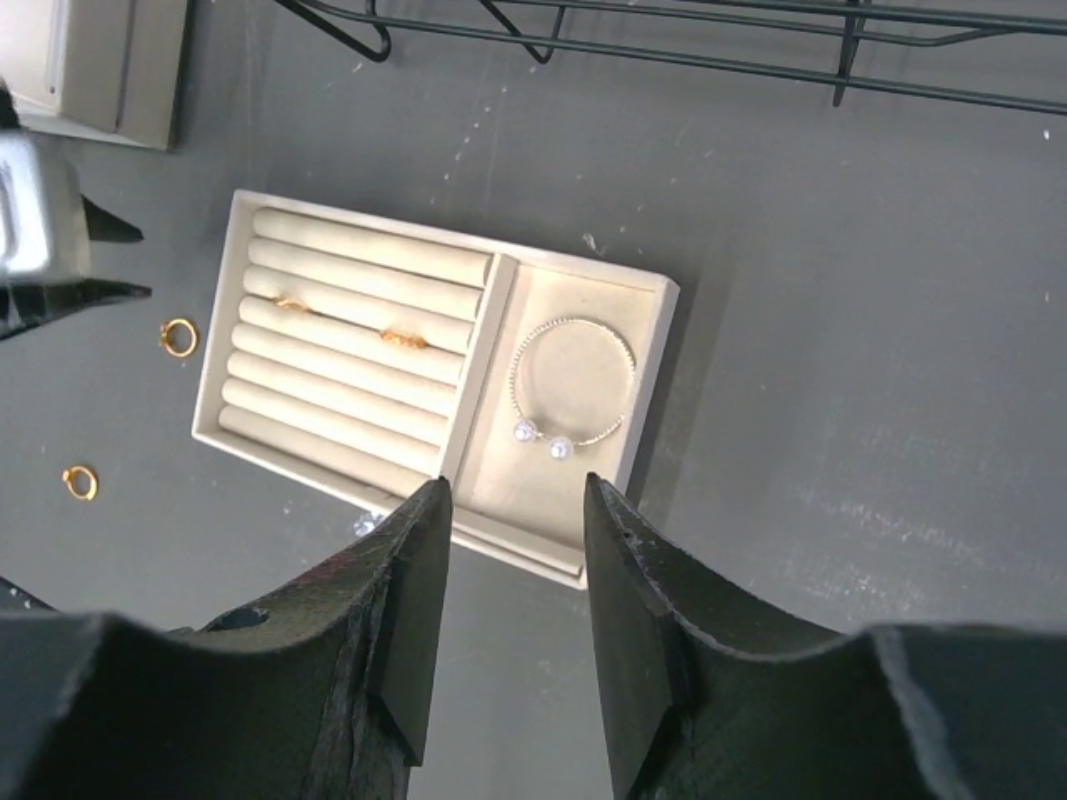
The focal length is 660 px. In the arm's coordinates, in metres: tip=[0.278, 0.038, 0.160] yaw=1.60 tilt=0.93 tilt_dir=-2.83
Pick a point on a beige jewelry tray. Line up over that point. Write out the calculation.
Beige jewelry tray: pixel (517, 515)
Going straight down, the gripper lands at: (635, 456)
Offset right in the picture ≈ -0.058 m
Offset up in the picture ≈ -0.030 m
Picture right, in the arm's axes = (cos(yaw), sin(yaw)) = (cos(1.60), sin(1.60)) = (-0.029, 1.000)
Picture up, in the arm's axes = (-sin(yaw), cos(yaw)) = (-1.000, -0.029)
Move = offset right × picture right + offset up × picture up = -0.058 × (-0.029, 1.000) + (-0.030) × (-1.000, -0.029) = (0.032, -0.057) m
New position = tip + move = (0.278, 0.038) + (0.032, -0.057) = (0.310, -0.019) m
Distance to move = √(0.032² + (-0.057)²) = 0.065 m
Already lined up (within 0.02 m)? 0.065 ≥ 0.02, so no
